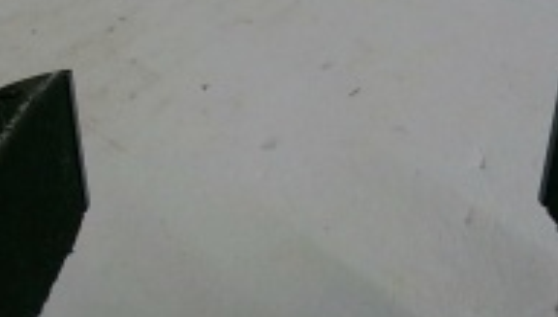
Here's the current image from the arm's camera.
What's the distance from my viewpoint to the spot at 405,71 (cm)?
It's 19.2 centimetres away.
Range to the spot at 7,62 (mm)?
Roughly 199 millimetres.
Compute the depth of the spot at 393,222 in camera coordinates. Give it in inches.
The camera is 6.0 inches from the spot at 393,222.
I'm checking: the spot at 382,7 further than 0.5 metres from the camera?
No
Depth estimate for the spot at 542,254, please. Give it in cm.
About 14.5 centimetres.
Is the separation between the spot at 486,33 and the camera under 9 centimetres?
No
